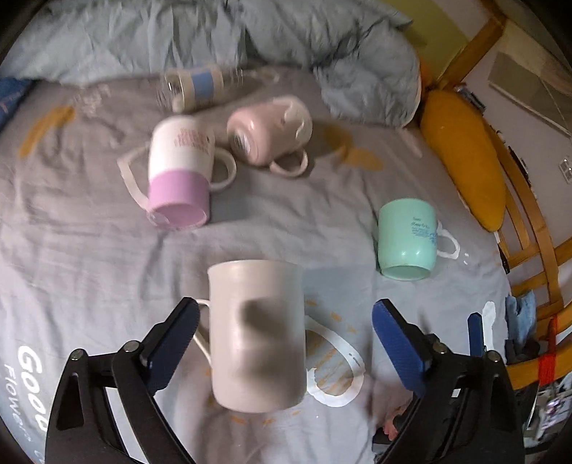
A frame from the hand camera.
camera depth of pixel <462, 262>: 37 centimetres
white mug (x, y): <256, 332>
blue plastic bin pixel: not in view
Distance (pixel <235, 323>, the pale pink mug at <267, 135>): 20 centimetres
